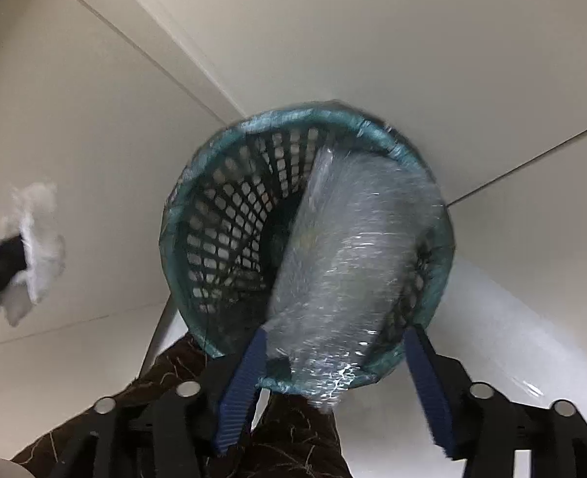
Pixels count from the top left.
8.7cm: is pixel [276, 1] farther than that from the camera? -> Yes
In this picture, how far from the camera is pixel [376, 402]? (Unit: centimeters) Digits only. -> 73.7
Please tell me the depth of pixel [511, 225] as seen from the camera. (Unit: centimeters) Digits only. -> 25.1
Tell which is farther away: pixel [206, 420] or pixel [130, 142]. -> pixel [130, 142]
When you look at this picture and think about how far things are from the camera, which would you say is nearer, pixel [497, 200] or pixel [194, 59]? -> pixel [497, 200]
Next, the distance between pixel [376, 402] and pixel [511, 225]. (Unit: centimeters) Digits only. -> 68.2
